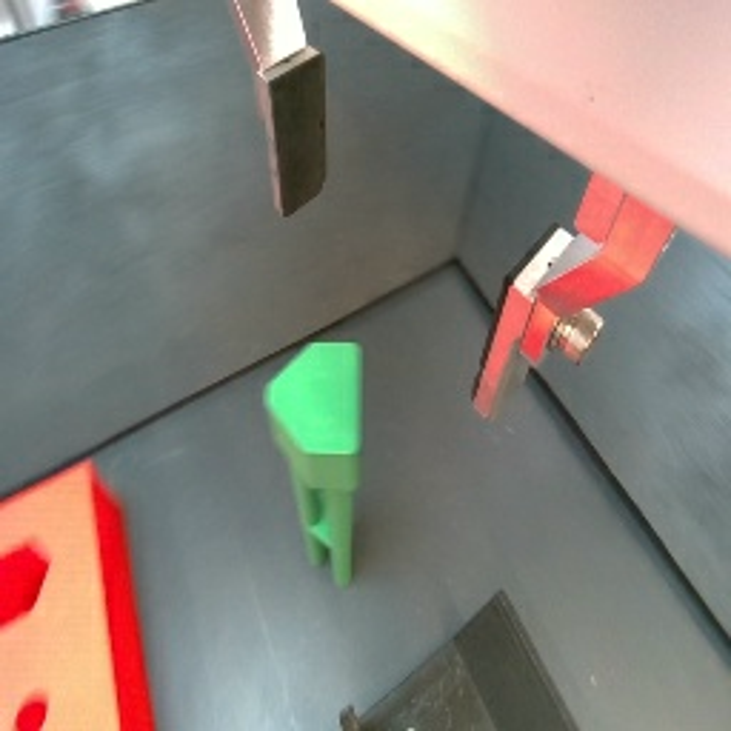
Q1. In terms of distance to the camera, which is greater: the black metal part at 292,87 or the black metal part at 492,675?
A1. black metal part at 492,675

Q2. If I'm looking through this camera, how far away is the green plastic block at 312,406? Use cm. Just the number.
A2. 17.8

